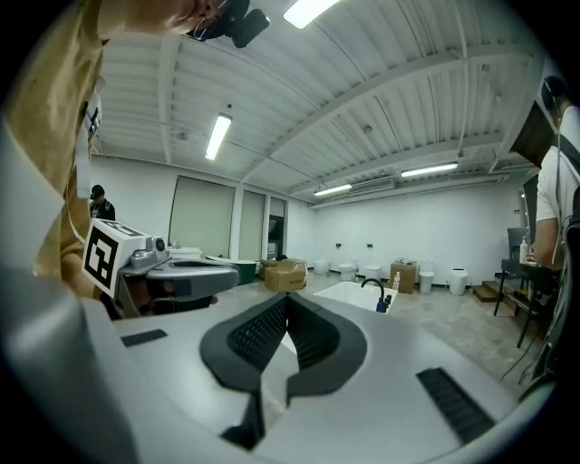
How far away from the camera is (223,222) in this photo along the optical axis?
3.546 meters

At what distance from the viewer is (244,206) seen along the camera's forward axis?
394.9 cm

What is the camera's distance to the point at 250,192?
4.087 meters

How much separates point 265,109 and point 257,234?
3.320 meters

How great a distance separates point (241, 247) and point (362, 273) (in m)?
3.824

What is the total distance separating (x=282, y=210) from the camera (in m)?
4.860

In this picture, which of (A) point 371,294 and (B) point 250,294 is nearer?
(A) point 371,294

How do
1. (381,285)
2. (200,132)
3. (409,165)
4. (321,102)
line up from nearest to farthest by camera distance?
(381,285)
(321,102)
(200,132)
(409,165)

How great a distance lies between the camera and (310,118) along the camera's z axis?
1.605 metres

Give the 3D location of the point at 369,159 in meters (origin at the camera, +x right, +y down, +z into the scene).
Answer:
(1.710, -1.434, 2.503)

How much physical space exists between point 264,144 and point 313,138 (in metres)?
0.909

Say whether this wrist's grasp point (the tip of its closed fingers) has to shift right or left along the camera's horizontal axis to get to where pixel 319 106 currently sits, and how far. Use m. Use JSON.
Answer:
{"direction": "right", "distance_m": 0.409}

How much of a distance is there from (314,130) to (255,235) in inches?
126.36

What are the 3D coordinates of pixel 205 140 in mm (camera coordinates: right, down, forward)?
(-1584, -1631, 2094)

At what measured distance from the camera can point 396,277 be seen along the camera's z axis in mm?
1307

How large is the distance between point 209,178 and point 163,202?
1327 millimetres

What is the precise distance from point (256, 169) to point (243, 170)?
65.7 cm

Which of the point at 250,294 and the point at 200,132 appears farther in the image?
the point at 250,294

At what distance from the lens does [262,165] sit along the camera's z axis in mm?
2778

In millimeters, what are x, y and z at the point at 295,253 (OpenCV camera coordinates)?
(243, 943, 4857)

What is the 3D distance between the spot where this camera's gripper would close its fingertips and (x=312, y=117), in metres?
2.175

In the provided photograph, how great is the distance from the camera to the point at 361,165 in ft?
8.797

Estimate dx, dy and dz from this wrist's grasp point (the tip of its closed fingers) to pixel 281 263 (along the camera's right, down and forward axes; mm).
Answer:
(-188, 859, 3268)

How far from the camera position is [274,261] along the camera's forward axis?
3.608m

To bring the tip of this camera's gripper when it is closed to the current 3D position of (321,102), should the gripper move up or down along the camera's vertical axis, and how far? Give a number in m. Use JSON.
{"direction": "up", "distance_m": 1.666}

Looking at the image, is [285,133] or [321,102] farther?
[285,133]

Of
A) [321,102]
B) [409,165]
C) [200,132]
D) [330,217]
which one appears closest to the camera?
[321,102]
